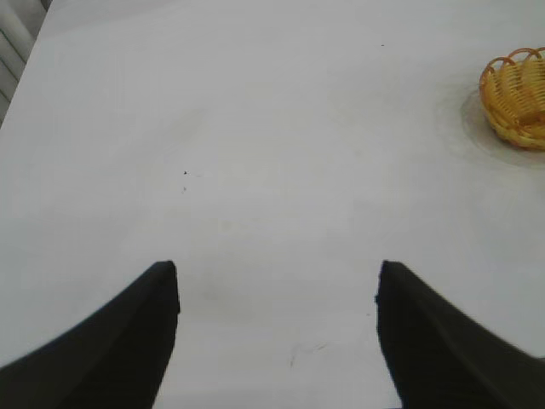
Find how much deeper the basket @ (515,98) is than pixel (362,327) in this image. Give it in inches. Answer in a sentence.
I'd say 4.3 inches.

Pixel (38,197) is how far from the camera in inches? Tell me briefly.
Somewhere near 16.4 inches.

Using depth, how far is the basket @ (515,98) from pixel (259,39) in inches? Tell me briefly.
Somewhere around 11.7 inches.

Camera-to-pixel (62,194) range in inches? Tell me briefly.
About 16.5 inches from the camera.

